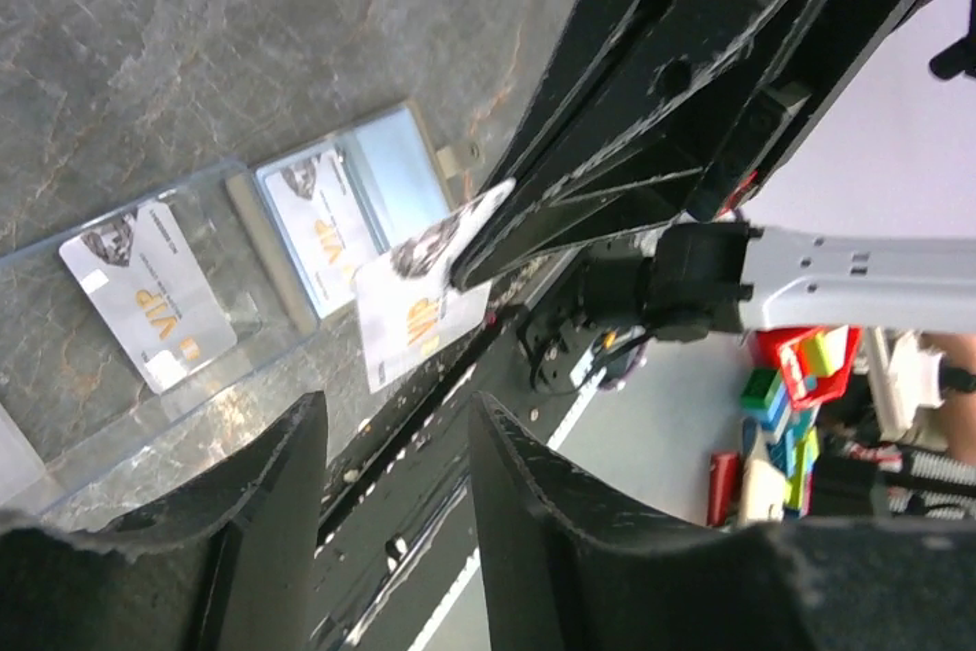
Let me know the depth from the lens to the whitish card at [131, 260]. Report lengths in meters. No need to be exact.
Approximately 0.30 m
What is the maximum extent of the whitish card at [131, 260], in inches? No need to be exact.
Approximately 3 in
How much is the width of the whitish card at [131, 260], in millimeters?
Approximately 56 mm
